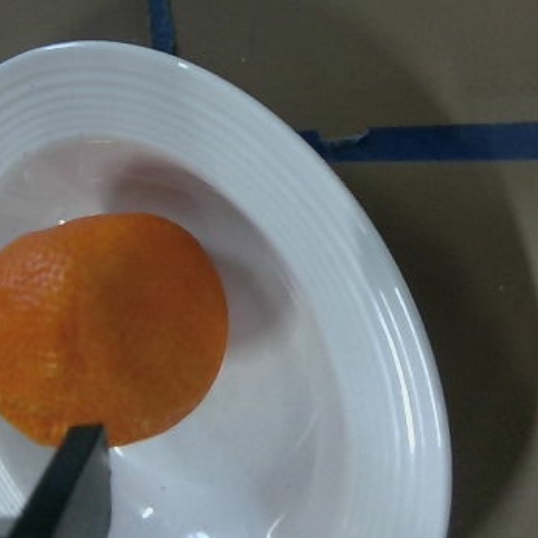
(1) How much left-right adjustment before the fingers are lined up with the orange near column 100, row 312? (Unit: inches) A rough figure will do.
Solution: 2in to the left
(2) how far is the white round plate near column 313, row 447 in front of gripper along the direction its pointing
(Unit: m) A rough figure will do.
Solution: around 0.07m
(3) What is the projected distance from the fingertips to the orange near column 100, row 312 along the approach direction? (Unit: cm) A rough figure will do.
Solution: around 3cm
